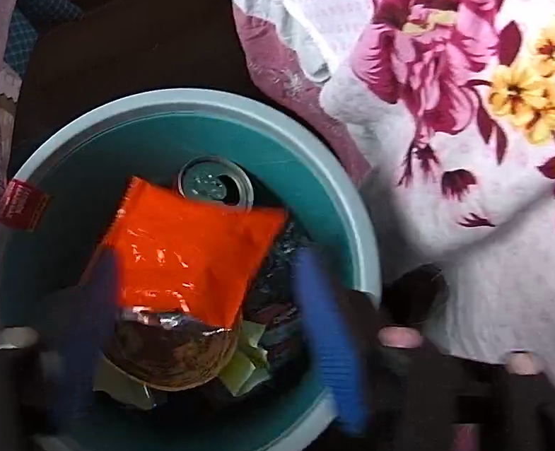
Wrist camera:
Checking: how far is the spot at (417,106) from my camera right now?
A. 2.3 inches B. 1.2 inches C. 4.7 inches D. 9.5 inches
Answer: D
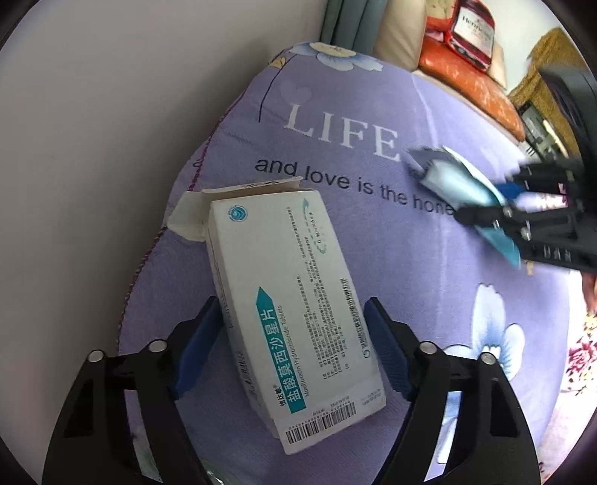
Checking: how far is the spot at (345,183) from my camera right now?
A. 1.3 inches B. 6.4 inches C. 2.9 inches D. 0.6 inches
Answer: B
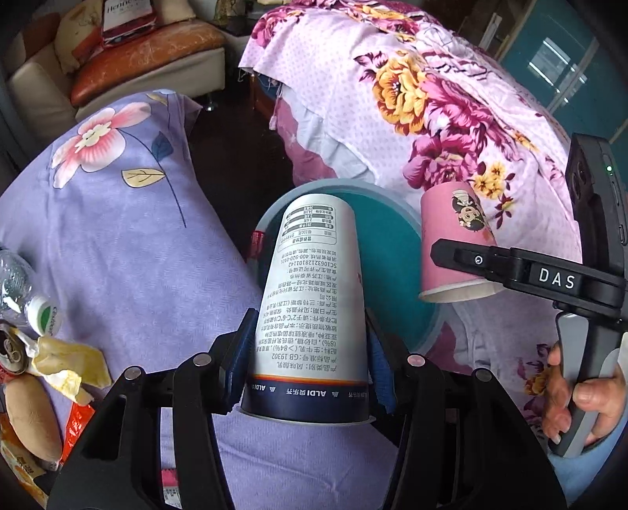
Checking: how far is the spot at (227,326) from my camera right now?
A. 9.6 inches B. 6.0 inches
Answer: B
